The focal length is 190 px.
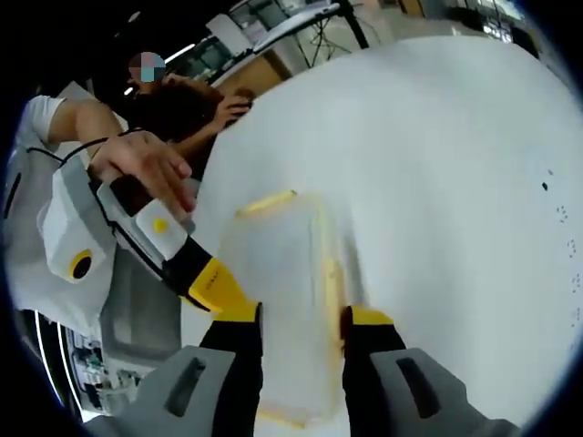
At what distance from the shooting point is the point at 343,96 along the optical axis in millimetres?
283

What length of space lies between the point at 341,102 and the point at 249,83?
1683 millimetres

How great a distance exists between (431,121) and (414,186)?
10.8 centimetres

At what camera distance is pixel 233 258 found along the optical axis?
0.859ft

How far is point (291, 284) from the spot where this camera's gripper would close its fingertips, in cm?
8.2

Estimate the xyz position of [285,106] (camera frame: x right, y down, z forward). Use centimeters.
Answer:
(-3.1, -25.0, 36.3)

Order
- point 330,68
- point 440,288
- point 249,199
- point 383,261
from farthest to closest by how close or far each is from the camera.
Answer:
point 330,68, point 249,199, point 383,261, point 440,288

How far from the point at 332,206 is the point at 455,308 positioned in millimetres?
166

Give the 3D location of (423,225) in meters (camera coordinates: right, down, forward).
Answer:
(0.115, 0.003, 0.154)

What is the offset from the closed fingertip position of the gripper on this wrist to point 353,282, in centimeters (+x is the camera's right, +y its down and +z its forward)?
(3.9, 0.2, 4.1)

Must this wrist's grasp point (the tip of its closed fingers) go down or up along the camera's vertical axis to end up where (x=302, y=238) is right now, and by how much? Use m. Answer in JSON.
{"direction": "up", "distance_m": 0.037}

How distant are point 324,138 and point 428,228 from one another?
0.187 metres

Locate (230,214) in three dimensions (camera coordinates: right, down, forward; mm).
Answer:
(-113, -12, 303)

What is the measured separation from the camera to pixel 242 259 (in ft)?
0.827

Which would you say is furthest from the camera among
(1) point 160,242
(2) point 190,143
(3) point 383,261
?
(2) point 190,143

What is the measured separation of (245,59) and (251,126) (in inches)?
59.19

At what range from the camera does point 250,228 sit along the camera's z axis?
26.5 cm

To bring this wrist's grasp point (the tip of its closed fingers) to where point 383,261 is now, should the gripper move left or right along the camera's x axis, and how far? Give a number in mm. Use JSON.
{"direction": "right", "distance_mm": 65}

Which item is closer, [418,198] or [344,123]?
[418,198]

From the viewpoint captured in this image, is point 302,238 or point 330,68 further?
point 330,68

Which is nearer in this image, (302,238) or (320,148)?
(302,238)

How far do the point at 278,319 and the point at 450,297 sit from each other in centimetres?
17.6

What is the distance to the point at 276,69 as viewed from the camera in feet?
4.516

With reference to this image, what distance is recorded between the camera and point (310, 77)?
0.379m

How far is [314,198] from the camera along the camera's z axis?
228 millimetres

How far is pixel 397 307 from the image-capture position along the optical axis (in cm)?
14.0

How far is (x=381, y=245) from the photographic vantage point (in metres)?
0.169
